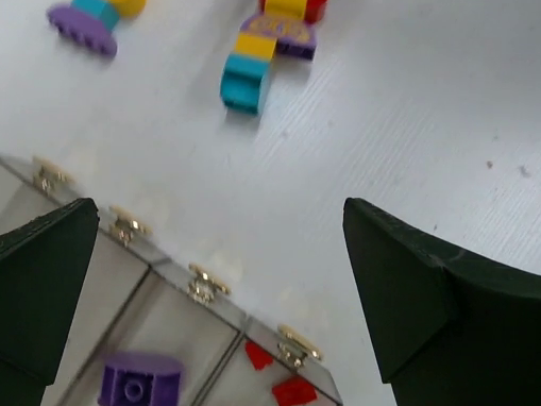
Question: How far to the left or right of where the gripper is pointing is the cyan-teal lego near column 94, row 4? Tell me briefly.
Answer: Something like 118mm left.

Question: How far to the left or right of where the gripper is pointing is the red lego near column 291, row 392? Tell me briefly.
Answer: Something like 52mm right.

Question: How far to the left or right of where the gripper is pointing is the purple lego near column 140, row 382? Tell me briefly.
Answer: Something like 62mm left.

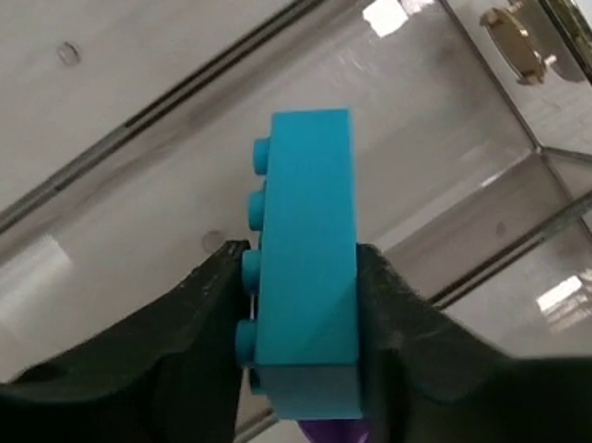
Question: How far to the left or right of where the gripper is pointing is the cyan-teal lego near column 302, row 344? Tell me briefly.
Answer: Something like 2mm right.

